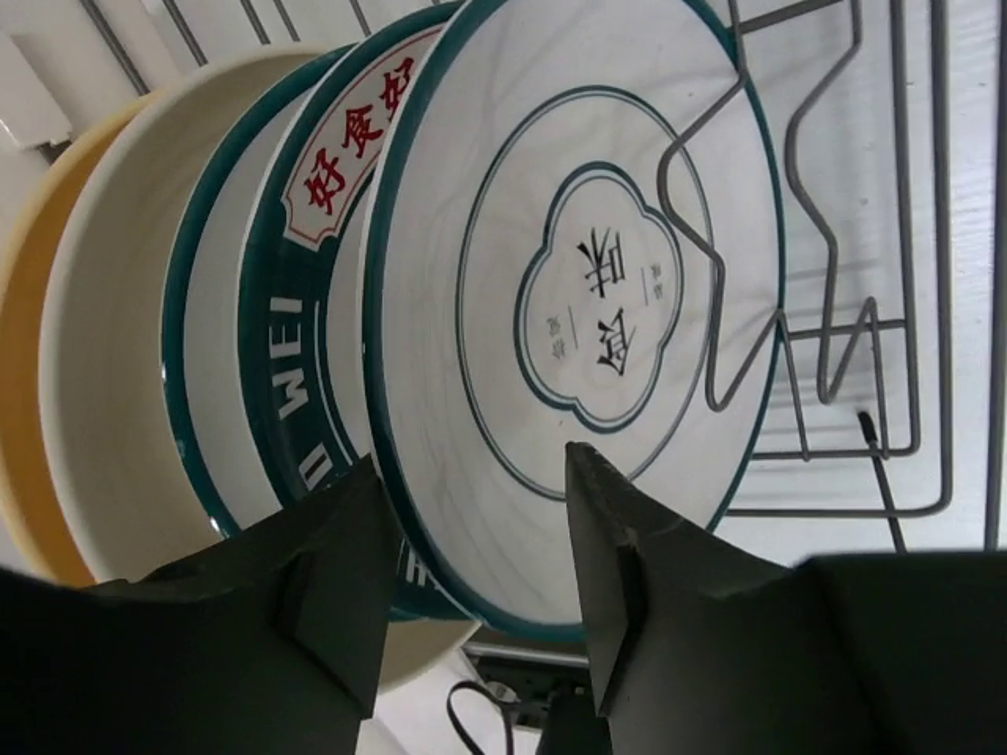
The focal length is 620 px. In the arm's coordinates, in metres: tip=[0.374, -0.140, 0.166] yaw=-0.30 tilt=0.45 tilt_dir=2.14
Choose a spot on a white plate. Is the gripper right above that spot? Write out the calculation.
White plate: at (582, 283)
Where the gripper would land: (483, 453)
Gap right in the image ≈ 0.011 m
Gap up in the image ≈ 0.025 m
Image right, in the arm's axes = (cos(yaw), sin(yaw)) = (cos(-0.30), sin(-0.30)) = (0.955, -0.296)
Image up, in the arm's axes = (-sin(yaw), cos(yaw)) = (0.296, 0.955)
Move = gap right × image right + gap up × image up = 0.011 × (0.955, -0.296) + 0.025 × (0.296, 0.955) = (0.018, 0.021) m
New position = tip + move = (0.374, -0.140) + (0.018, 0.021) = (0.392, -0.119) m
Distance to move = √(0.018² + 0.021²) = 0.028 m
Lined up (within 0.02 m)? 0.028 ≥ 0.02, so no
